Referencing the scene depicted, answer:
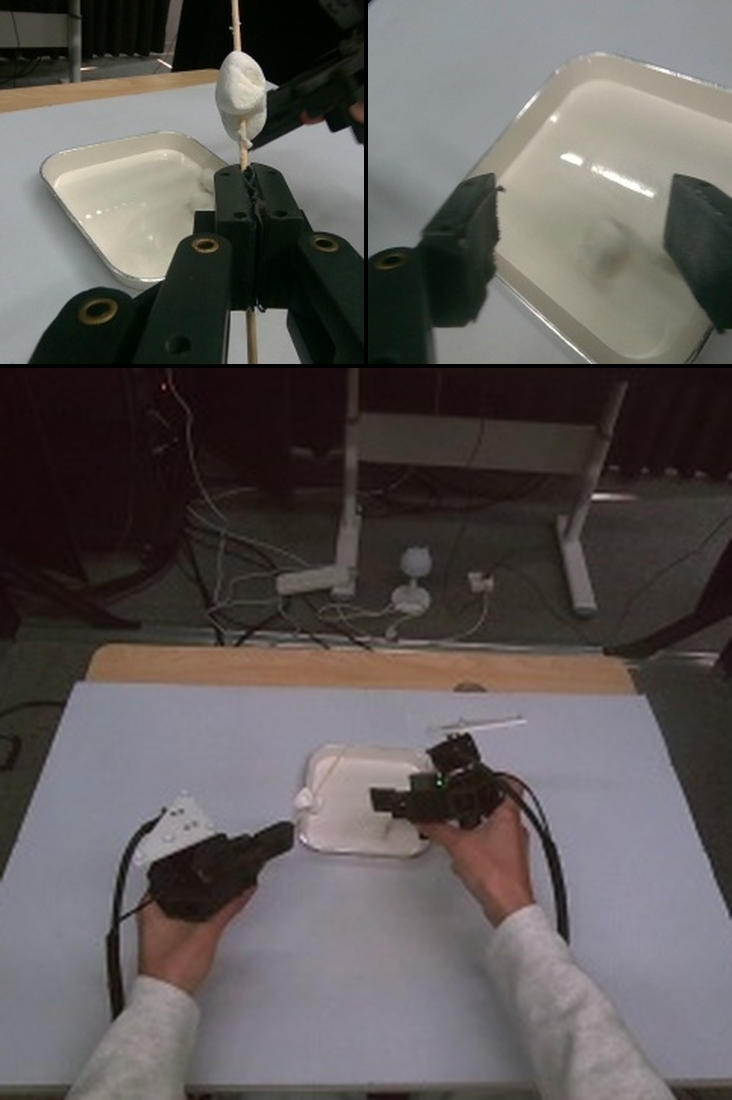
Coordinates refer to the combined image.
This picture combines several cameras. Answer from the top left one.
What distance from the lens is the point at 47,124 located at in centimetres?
35.1

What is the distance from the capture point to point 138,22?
2294 mm

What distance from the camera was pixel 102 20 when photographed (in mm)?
2144

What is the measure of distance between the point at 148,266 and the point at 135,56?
2429 millimetres

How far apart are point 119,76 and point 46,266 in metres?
2.011

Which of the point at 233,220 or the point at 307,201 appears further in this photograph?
the point at 307,201

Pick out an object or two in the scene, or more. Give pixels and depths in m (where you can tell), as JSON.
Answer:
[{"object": "wooden skewer", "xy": [241, 155]}, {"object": "marshmallow", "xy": [241, 96], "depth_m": 0.093}]

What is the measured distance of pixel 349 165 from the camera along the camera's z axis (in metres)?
0.403

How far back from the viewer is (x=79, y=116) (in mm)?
378

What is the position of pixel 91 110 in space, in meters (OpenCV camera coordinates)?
(-0.104, -0.084, 0.396)

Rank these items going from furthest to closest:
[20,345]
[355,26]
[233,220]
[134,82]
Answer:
[134,82] → [355,26] → [20,345] → [233,220]

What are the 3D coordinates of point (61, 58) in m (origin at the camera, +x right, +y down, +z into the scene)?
(-0.733, -0.758, 2.093)

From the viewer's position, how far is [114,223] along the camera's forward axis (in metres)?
0.253

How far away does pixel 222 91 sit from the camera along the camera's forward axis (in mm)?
96

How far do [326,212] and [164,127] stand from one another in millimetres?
204

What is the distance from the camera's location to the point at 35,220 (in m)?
0.245

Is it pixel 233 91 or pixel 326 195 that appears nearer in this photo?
pixel 233 91

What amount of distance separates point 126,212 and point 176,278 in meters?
0.206
